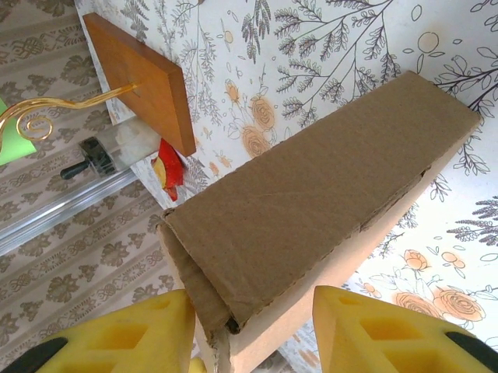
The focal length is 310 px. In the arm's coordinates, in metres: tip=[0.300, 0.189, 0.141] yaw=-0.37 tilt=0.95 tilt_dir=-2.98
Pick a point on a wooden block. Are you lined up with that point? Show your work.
Wooden block: at (128, 61)
Spot straight below the gripper: (255, 301)
Offset right in the image ≈ -0.344 m
Offset up in the image ≈ -0.085 m (measured parallel to the ground, though from here the point appears above the landing spot)
Image right, in the arm's axes = (cos(yaw), sin(yaw)) = (cos(-0.37), sin(-0.37)) = (0.932, -0.362)
Image up, in the arm's axes = (-sin(yaw), cos(yaw)) = (0.362, 0.932)
Move = offset right × image right + offset up × image up = -0.344 × (0.932, -0.362) + (-0.085) × (0.362, 0.932) = (-0.351, 0.045) m
New position = tip + move = (0.300, 0.189) + (-0.351, 0.045) = (-0.051, 0.234) m
Length of the move = √((-0.351)² + 0.045²) = 0.354 m
Lined up (within 0.02 m)? 0.354 ≥ 0.02, so no
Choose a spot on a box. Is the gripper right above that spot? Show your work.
Box: at (289, 223)
Spot straight below the gripper: (255, 301)
Offset right in the image ≈ -0.007 m (measured parallel to the ground, though from here the point appears right of the landing spot)
Offset up in the image ≈ 0.017 m
Image right, in the arm's axes = (cos(yaw), sin(yaw)) = (cos(-0.37), sin(-0.37)) = (0.932, -0.362)
Image up, in the arm's axes = (-sin(yaw), cos(yaw)) = (0.362, 0.932)
Move = offset right × image right + offset up × image up = -0.007 × (0.932, -0.362) + 0.017 × (0.362, 0.932) = (0.000, 0.018) m
New position = tip + move = (0.300, 0.189) + (0.000, 0.018) = (0.300, 0.207) m
Length of the move = √(0.000² + 0.018²) = 0.018 m
Lined up (within 0.02 m)? 0.018 < 0.02, so yes
